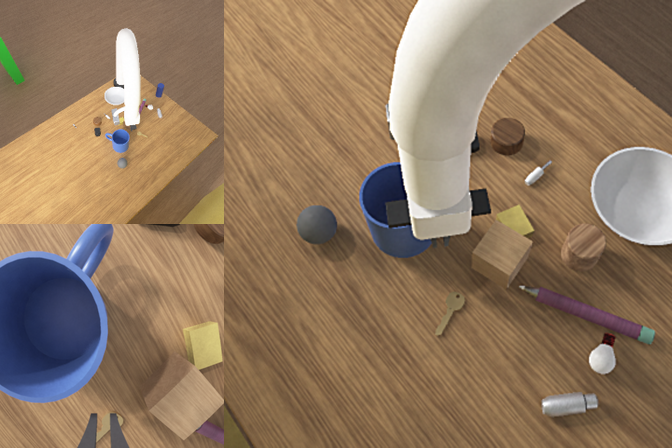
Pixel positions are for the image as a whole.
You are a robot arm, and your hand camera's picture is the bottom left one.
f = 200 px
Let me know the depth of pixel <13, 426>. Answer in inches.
That's 7.0 inches.
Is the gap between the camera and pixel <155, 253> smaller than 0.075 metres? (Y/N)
N
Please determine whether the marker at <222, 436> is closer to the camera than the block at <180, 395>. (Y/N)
N
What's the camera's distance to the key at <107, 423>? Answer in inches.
Estimated at 6.9 inches.
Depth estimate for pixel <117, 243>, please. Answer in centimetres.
About 15.5 centimetres.
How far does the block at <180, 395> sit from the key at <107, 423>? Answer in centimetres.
I'd say 8.1 centimetres.
